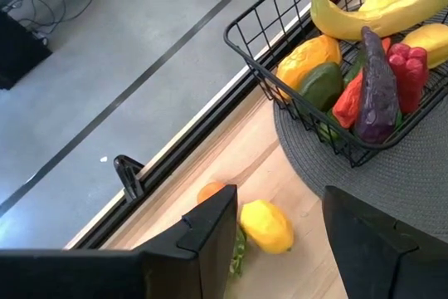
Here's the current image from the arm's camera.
**How far must the end effector travel sideways and vertically to aim directly at the purple eggplant at pixel <377, 79> (mm)? Answer in JSON. Positive means right and up.**
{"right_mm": 107, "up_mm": 32}

**Estimate the distance between the fingertips and the lemon at pixel <266, 226>. (Unit: mm) Answer in JSON.**
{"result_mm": 184}

**Given the gripper's current pointing direction, how far ahead of the fingertips is the purple eggplant at pixel <377, 79> (mm)? Answer in JSON.**
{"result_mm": 184}

